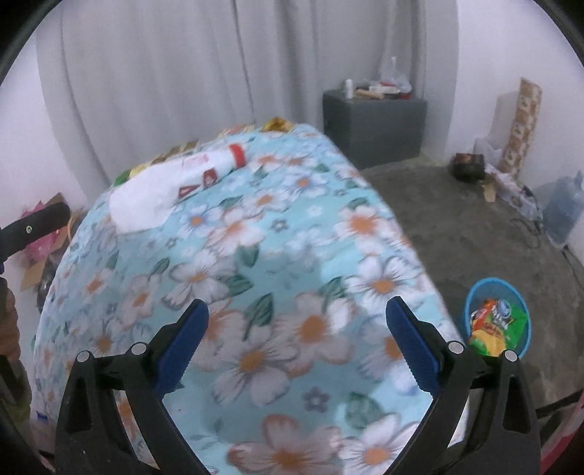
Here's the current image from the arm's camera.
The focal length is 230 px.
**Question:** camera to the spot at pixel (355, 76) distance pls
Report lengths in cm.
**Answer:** 106.2

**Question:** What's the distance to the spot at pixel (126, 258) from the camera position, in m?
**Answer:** 0.242

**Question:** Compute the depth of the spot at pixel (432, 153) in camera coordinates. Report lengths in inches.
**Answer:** 47.0

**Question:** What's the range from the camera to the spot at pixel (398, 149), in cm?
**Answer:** 116.5

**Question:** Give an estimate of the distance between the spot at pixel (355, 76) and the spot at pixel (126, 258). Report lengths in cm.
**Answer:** 144.4

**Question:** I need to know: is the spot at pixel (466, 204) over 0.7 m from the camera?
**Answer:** Yes

